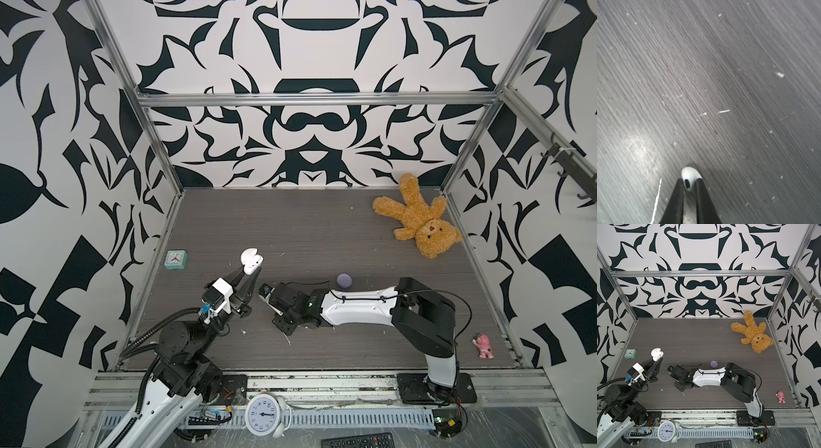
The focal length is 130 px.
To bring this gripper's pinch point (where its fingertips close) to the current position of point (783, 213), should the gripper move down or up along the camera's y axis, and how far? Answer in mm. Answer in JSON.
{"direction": "down", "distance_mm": 27}

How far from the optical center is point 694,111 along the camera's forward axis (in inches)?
4.22

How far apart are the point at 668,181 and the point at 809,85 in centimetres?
14.3

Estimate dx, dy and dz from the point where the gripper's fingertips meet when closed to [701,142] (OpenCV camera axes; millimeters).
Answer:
(9, -27, 14)

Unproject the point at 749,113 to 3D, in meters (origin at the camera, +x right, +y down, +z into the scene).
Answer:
(0.034, 0.001, 0.114)

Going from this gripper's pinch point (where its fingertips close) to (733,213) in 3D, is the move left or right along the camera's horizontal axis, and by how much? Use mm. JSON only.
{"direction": "right", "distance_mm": 35}

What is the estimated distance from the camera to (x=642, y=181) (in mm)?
97

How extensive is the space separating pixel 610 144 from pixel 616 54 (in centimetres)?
7.4

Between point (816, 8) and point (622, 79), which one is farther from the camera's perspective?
point (816, 8)

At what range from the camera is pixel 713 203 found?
0.10 m

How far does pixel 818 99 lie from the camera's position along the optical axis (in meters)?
0.12

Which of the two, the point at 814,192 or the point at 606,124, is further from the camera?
the point at 814,192

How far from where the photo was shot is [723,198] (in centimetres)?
10.6

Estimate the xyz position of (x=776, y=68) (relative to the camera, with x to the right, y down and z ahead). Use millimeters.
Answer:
(57, -35, 121)

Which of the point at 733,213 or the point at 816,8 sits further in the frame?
the point at 816,8

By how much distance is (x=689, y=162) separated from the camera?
0.340 ft

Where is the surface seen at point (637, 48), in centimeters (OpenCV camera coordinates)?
(-6.4, -5.3, 10.4)

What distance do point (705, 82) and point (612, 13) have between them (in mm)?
102

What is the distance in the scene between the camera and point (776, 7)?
4.92 inches

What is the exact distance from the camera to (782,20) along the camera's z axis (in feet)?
0.41

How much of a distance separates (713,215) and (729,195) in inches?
1.99

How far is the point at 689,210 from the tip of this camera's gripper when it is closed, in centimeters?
2.6

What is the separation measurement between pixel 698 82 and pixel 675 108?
29 millimetres

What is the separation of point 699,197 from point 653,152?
0.168ft

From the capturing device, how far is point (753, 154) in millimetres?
112
